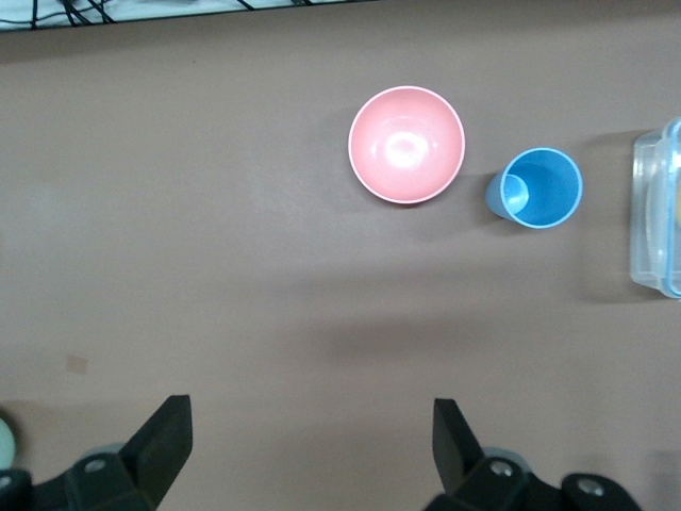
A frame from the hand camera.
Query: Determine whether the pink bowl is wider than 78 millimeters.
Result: yes
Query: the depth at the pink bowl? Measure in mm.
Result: 520 millimeters
